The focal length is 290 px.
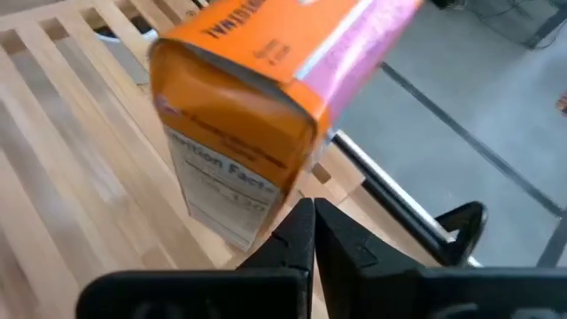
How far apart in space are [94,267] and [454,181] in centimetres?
153.9

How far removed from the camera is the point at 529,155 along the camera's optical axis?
5.103ft

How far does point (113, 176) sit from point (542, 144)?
2119mm

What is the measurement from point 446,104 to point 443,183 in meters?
0.551

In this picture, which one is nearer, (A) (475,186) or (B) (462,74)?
(A) (475,186)

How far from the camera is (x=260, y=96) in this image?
0.069 meters

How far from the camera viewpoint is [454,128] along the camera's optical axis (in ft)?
5.148

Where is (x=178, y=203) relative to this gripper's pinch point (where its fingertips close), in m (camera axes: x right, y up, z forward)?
(-0.074, -0.007, 0.055)

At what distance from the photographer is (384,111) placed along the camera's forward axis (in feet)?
5.084

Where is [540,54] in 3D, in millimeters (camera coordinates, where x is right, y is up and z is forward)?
(1831, 764, 2070)

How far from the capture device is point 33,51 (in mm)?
199

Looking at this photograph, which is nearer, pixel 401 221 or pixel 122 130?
pixel 122 130

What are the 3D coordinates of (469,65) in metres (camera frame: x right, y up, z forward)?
(1.193, 0.625, 1.885)

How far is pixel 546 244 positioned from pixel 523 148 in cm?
54.3

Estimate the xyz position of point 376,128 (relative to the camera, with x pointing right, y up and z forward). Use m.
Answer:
(0.454, 0.162, 1.477)

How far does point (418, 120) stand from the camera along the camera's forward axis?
1.556m

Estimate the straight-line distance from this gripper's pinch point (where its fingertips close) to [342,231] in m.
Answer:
0.034

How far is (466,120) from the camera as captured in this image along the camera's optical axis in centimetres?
161.7

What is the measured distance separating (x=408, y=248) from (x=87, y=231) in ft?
1.084

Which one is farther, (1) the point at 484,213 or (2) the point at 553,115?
(2) the point at 553,115

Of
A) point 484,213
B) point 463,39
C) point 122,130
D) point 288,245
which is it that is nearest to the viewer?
point 288,245

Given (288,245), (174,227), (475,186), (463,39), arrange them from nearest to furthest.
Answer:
(288,245), (174,227), (475,186), (463,39)

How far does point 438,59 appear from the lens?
6.111 feet

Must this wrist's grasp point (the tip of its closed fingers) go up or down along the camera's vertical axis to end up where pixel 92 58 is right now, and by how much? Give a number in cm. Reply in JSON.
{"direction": "up", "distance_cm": 9.1}

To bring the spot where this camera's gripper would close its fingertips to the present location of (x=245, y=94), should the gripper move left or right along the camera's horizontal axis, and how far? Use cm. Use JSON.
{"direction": "left", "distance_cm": 2.1}

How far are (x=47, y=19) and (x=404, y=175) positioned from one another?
53.64 inches
